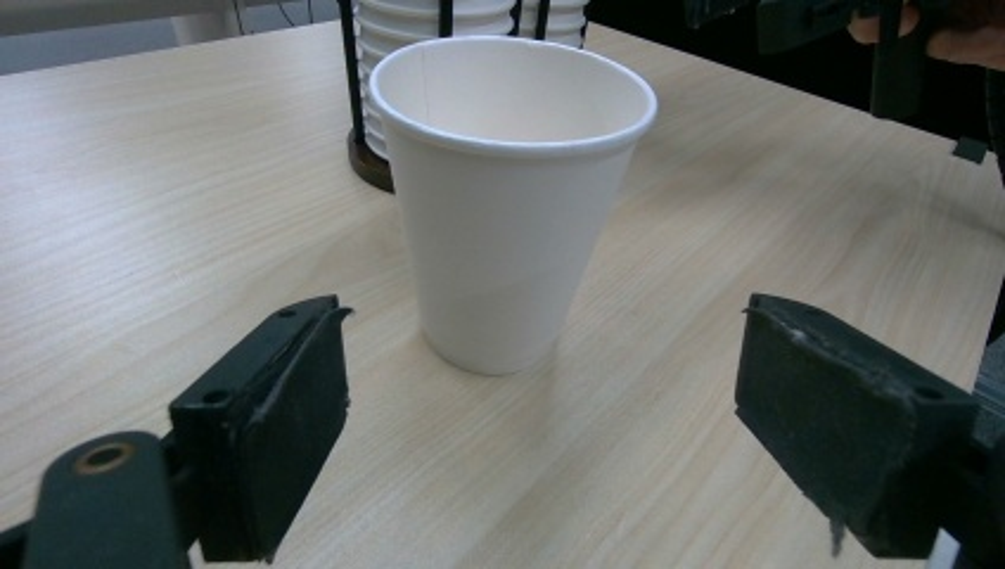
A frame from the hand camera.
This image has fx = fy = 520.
the white paper cup seen at (517, 114) range from camera	7.8 inches
the white paper cup seen at (517, 114) long side	4.3 inches
true width of the white paper cup seen at (517, 114)	2.7 inches
